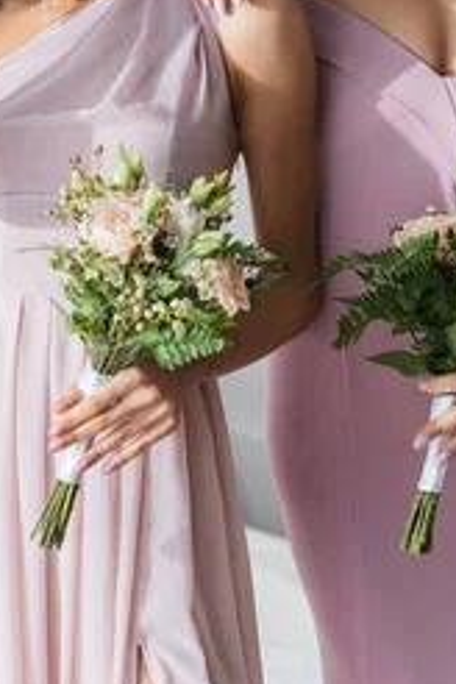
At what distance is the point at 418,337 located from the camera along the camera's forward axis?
2140 mm

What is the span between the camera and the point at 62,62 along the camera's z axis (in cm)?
211

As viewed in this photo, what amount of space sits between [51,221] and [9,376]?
0.16 metres

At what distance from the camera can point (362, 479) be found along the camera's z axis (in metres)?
2.34

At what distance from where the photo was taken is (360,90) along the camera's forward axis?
2.29 meters

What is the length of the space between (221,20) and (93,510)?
516 millimetres

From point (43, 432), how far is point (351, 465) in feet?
1.36

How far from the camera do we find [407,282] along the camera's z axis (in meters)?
2.03

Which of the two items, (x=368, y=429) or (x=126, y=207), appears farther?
(x=368, y=429)

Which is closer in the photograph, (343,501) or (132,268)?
(132,268)

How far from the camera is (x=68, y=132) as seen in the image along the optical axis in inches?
82.9

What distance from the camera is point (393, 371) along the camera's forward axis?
2311mm

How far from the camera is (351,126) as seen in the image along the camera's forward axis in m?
2.30

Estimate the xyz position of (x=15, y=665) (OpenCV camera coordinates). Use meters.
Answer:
(-0.21, 0.32, 2.09)

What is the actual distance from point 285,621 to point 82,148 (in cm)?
183

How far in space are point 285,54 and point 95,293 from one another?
386 millimetres

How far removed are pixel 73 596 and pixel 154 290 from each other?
0.37 meters

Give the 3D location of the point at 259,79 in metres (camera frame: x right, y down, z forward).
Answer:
(0.03, -0.27, 2.12)

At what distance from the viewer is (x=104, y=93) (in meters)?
2.11

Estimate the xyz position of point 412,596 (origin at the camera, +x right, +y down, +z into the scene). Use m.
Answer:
(0.20, 0.28, 2.34)
